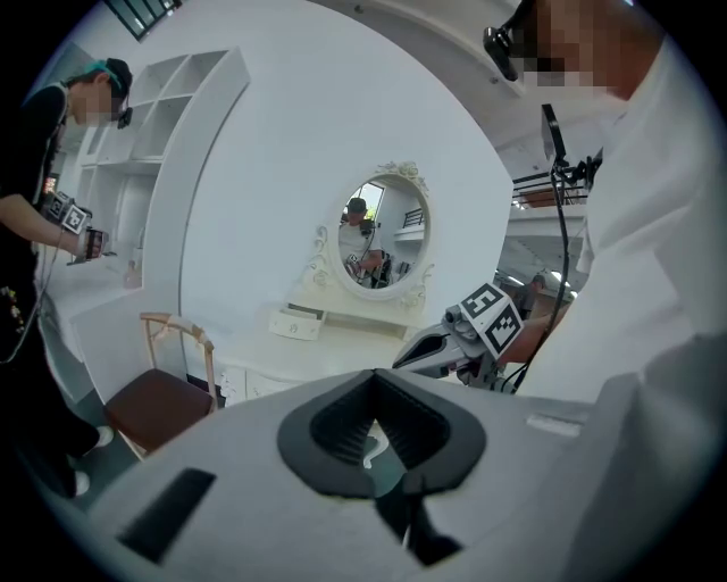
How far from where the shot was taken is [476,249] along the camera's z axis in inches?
42.83

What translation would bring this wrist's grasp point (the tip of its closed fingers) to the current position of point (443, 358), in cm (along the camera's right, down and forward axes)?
(10.2, 4.5, 11.6)

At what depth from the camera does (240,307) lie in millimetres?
796

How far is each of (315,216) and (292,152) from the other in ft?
1.173

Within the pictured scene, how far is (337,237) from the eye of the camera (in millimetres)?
787

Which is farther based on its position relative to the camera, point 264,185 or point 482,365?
point 264,185

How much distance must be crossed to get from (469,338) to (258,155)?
1.097 meters

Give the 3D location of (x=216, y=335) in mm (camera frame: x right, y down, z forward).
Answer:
(-887, 267, 797)

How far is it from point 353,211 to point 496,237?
112.2 cm

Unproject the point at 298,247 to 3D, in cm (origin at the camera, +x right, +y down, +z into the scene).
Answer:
(-34.1, -21.4, 79.8)

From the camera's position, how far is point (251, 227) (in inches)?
28.38

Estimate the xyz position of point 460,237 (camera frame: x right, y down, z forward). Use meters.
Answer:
(0.615, -0.354, 1.024)

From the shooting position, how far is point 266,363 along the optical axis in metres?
0.419

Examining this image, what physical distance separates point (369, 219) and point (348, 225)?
0.130 metres

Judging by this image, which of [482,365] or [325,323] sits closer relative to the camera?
[482,365]

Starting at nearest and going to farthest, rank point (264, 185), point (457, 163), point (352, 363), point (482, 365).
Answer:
point (482, 365)
point (352, 363)
point (264, 185)
point (457, 163)

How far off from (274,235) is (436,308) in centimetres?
105.3

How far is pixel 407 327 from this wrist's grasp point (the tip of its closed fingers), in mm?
837

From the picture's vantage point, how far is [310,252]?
31.95 inches

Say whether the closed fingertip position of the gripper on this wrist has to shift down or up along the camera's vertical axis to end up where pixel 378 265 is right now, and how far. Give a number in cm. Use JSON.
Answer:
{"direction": "up", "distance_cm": 19.3}

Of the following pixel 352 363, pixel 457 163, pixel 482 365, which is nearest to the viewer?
pixel 482 365

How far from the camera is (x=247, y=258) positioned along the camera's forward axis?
2.458 feet

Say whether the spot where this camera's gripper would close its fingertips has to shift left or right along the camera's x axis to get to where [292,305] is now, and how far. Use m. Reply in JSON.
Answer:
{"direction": "left", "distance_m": 0.326}

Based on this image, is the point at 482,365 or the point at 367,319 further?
the point at 367,319

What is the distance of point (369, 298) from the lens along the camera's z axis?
35.47 inches

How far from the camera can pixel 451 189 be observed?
928 millimetres

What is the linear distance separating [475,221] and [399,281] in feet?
2.367
